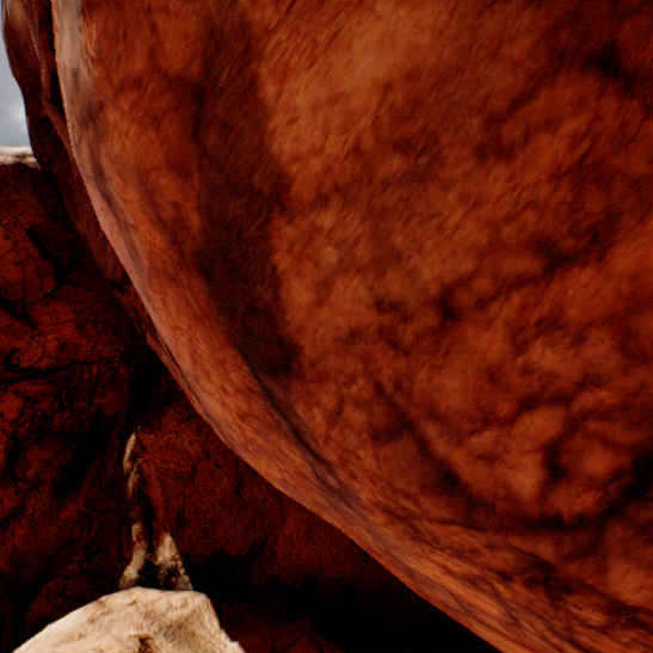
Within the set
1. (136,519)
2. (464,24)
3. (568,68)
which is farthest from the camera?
(136,519)

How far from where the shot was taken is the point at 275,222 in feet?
8.09

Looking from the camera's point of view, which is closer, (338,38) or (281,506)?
(338,38)

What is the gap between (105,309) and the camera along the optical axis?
44.0ft

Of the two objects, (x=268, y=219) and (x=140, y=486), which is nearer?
(x=268, y=219)

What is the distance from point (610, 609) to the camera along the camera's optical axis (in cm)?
199

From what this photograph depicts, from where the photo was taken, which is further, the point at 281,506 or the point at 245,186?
the point at 281,506

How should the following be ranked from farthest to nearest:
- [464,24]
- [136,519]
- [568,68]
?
[136,519] → [464,24] → [568,68]

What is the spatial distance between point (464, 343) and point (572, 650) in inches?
83.8

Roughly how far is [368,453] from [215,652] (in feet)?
22.3

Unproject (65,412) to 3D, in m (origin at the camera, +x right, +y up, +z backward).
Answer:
(-8.37, -2.77, -12.12)

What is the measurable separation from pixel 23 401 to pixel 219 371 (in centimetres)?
1166

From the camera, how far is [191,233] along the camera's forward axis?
104 inches

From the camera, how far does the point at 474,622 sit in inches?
139

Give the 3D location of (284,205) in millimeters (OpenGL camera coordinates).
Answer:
(-264, 756, -2424)

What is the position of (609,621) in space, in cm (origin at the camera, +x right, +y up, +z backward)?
(154, -161, -205)

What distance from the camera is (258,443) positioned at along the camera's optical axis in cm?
399

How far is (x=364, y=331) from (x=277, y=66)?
1.70m

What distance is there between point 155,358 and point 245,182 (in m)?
13.3

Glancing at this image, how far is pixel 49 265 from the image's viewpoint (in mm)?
12845

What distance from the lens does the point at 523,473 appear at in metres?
1.99

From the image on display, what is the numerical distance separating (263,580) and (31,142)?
45.2 feet

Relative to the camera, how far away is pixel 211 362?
3408mm
